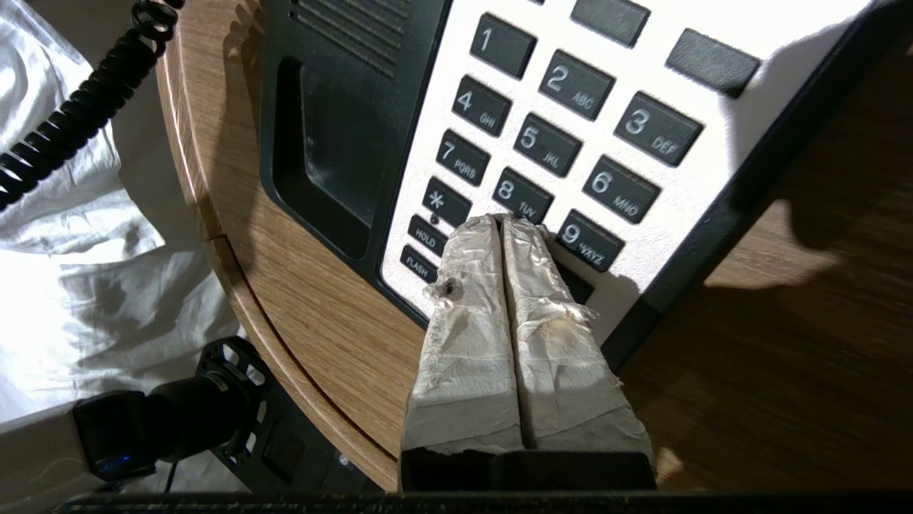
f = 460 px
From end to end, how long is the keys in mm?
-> 15 mm
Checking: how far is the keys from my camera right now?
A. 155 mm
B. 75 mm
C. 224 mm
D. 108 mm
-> D.
